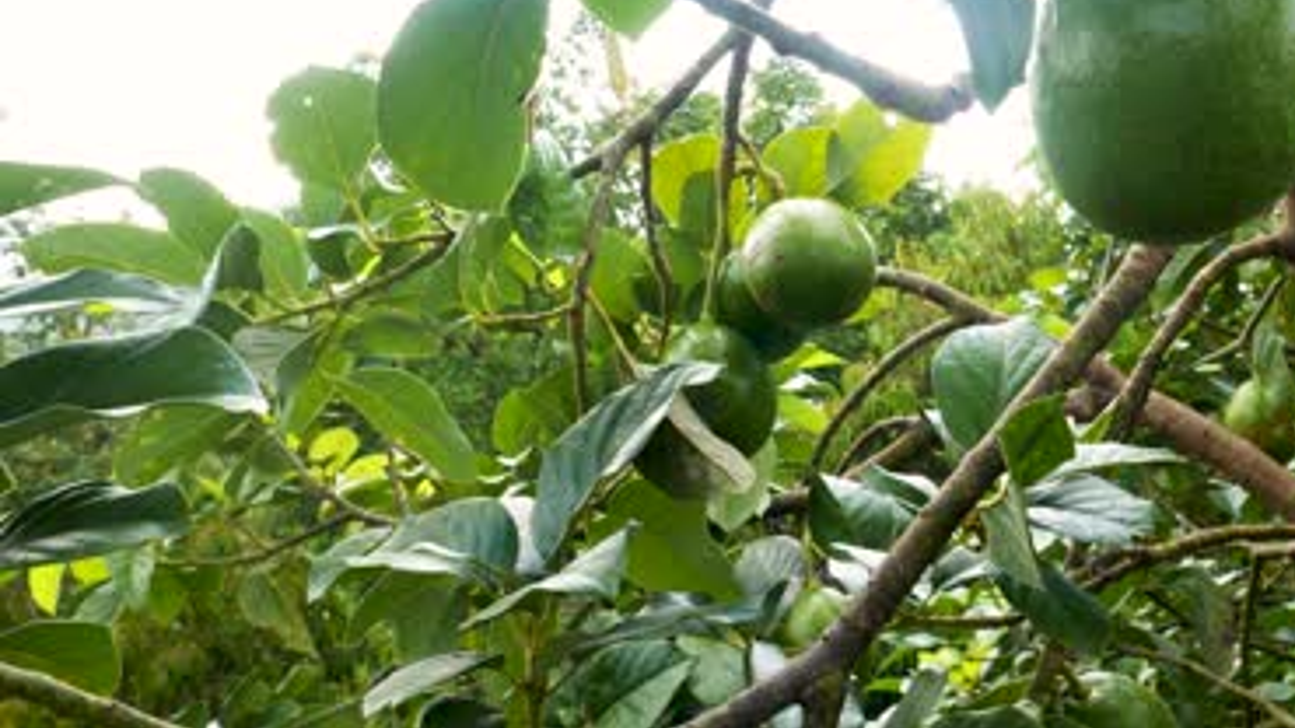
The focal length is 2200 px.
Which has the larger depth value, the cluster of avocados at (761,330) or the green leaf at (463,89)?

The cluster of avocados.

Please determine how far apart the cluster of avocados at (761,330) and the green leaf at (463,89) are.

292 mm.

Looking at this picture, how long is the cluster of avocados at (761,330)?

170 mm.

